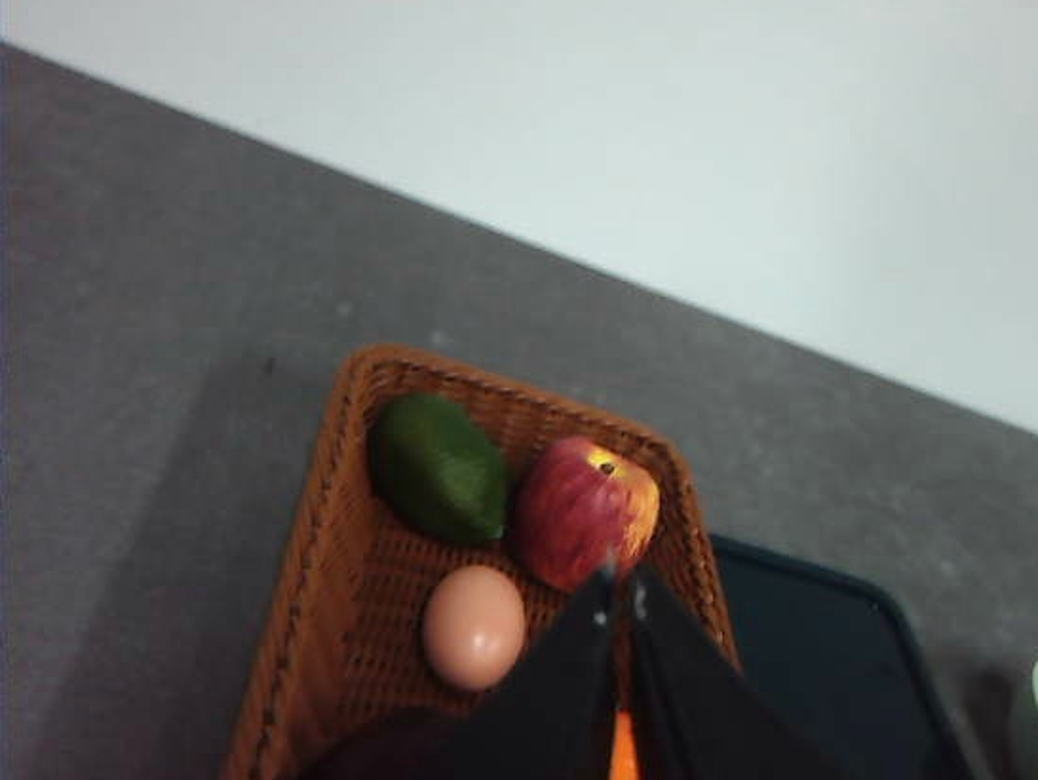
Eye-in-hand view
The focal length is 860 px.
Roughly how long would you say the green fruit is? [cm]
The true length of the green fruit, not its pixel size, is 8.2 centimeters.

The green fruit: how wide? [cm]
To grasp the green fruit, the gripper must open about 5.5 centimeters.

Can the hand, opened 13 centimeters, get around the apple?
yes

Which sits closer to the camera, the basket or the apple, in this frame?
Comparing the basket with the apple, the nearer to the camera is the basket.

